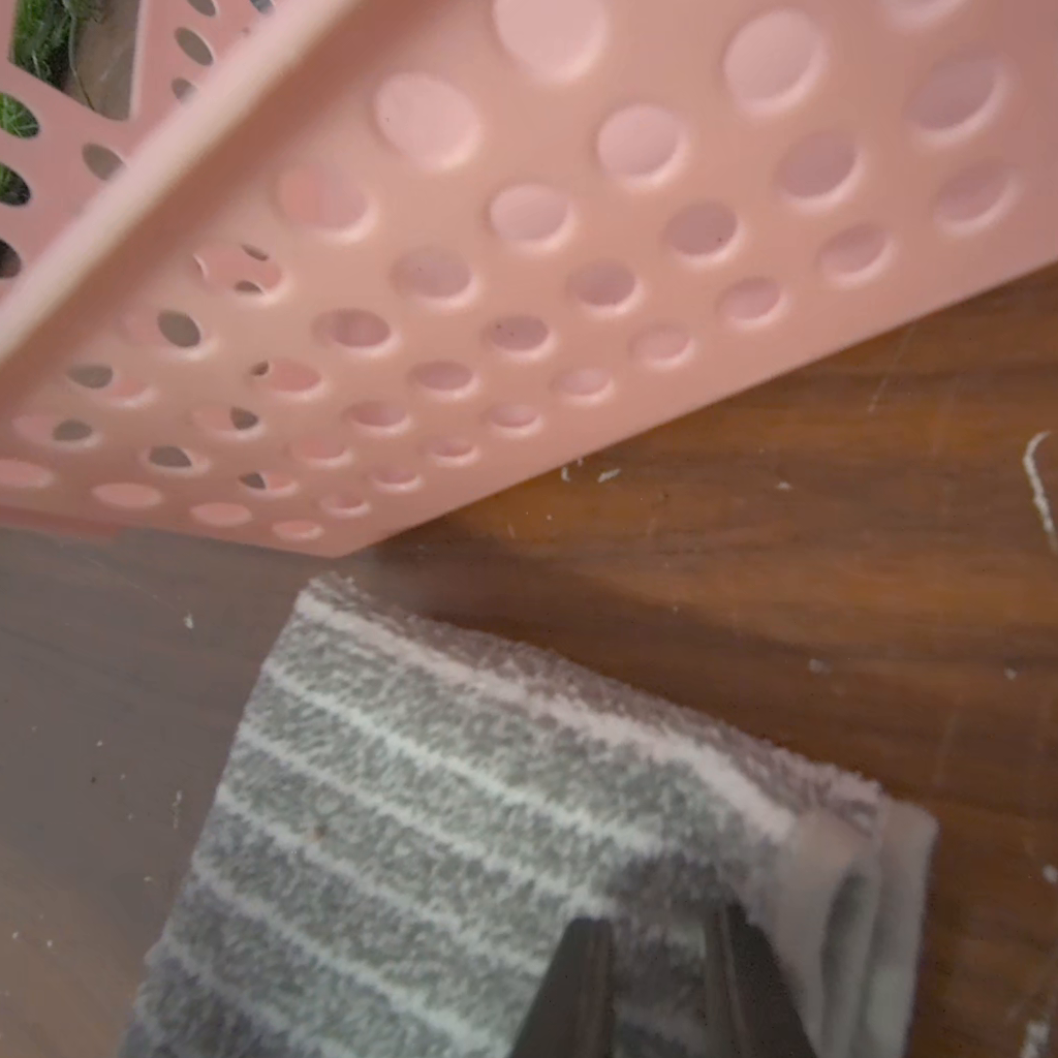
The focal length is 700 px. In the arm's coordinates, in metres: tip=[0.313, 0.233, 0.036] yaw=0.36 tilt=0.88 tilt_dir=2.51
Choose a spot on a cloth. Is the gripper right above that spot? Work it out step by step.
Cloth: at (458, 795)
Spot straight below the gripper: (627, 950)
Gap right in the picture ~ -0.030 m
Gap up in the picture ~ 0.018 m
Picture right, in the arm's axes = (cos(yaw), sin(yaw)) = (cos(0.36), sin(0.36)) = (0.936, 0.352)
Picture up, in the arm's axes = (-sin(yaw), cos(yaw)) = (-0.352, 0.936)
Move = gap right * picture right + gap up * picture up = -0.030 * (0.936, 0.352) + 0.018 * (-0.352, 0.936) = (-0.034, 0.006) m
New position = tip + move = (0.313, 0.233) + (-0.034, 0.006) = (0.279, 0.239) m
Length of the move = sqrt((-0.034)**2 + 0.006**2) = 0.035 m
Lined up (within 0.02 m)? 0.035 >= 0.02, so no
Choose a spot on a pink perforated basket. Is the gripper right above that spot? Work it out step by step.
Pink perforated basket: at (478, 205)
Spot straight below the gripper: (627, 950)
Gap right in the picture ~ 0.007 m (measured parallel to the ground, though from here the point appears left of the landing spot)
Gap up in the picture ~ 0.079 m
Picture right, in the arm's axes = (cos(yaw), sin(yaw)) = (cos(0.36), sin(0.36)) = (0.936, 0.352)
Picture up, in the arm's axes = (-sin(yaw), cos(yaw)) = (-0.352, 0.936)
Move = gap right * picture right + gap up * picture up = 0.007 * (0.936, 0.352) + 0.079 * (-0.352, 0.936) = (-0.021, 0.076) m
New position = tip + move = (0.313, 0.233) + (-0.021, 0.076) = (0.292, 0.309) m
Length of the move = sqrt((-0.021)**2 + 0.076**2) = 0.079 m
Lined up (within 0.02 m)? 0.079 >= 0.02, so no
